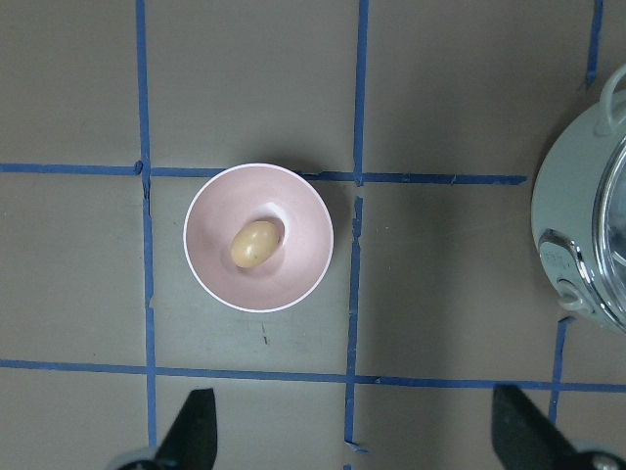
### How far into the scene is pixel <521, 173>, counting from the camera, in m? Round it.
Maybe 0.49 m.

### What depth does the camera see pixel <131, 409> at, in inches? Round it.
22 in, roughly.

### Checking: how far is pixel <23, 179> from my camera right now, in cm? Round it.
It's 51 cm away.

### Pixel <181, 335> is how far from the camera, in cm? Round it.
Depth: 54 cm.

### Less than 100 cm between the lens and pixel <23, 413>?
Yes.

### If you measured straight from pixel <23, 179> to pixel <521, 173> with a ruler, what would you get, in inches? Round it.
About 22 in apart.

